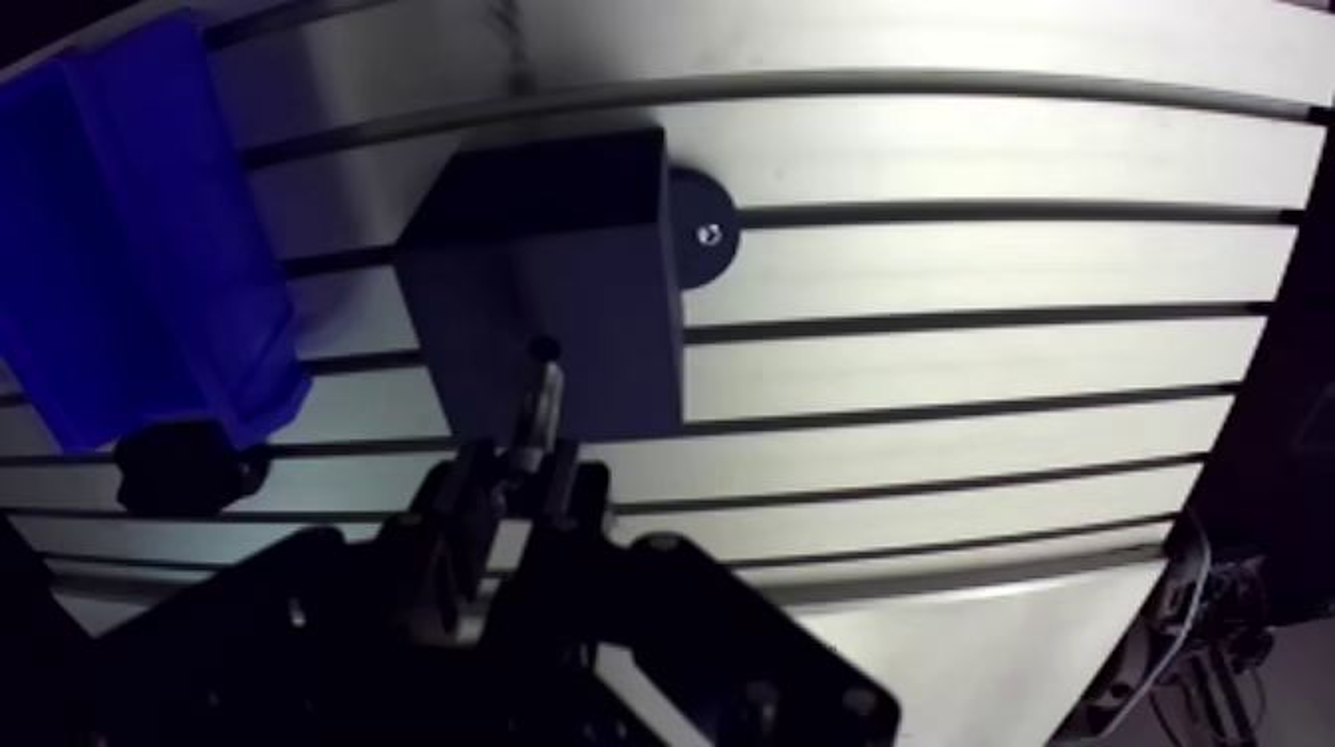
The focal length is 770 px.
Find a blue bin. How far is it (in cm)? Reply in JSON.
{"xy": [136, 239], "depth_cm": 18.6}
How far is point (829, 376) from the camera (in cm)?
31.1
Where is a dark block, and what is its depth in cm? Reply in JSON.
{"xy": [535, 245], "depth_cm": 19.5}
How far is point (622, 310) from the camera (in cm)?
20.8
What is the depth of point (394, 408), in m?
0.328
